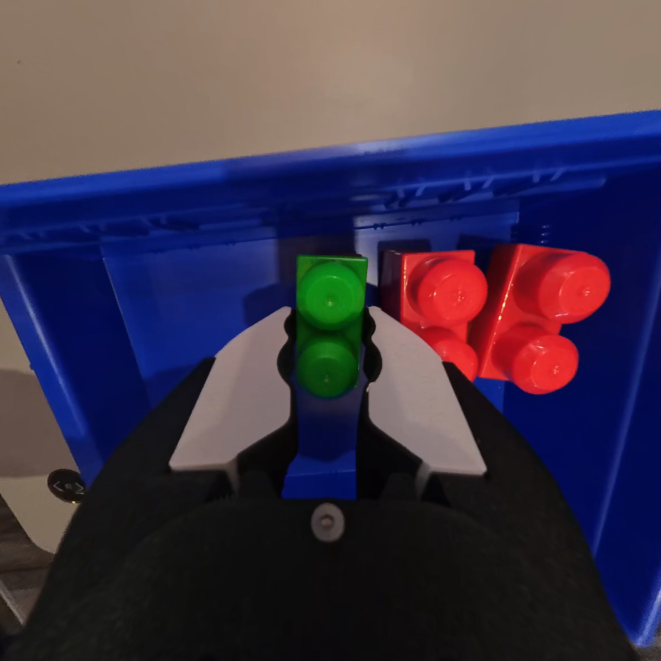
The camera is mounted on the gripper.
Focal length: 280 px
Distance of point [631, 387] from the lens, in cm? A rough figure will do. Estimated at 12 centimeters.
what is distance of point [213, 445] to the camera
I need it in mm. 66 millimeters or so.
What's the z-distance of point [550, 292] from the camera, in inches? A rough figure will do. Somewhere near 4 inches.
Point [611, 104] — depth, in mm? Close to 152 millimeters.
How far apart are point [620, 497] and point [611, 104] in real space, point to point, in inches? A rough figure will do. Roughly 8 inches.
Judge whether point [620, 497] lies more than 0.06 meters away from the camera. Yep.
